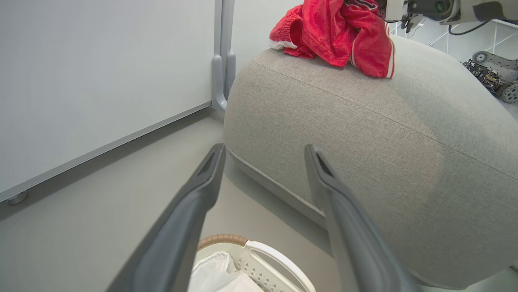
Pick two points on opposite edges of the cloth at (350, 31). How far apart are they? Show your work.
Real size ≈ 19.1 cm
Edge pixels: (286, 15), (393, 43)
Apparent size = √((393 − 286)² + (43 − 15)²) = 111 px
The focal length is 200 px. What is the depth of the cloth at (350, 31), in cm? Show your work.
Distance = focal length × real size ÷ apparent size = 200 × 19.1 ÷ 111 = 34.4 cm
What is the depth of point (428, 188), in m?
0.266
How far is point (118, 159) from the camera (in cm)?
53.7
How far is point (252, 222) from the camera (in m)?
0.474
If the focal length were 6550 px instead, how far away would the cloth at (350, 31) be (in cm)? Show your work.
Distance = focal length × real size ÷ apparent size = 6550 × 19.1 ÷ 111 = 1127.1 cm
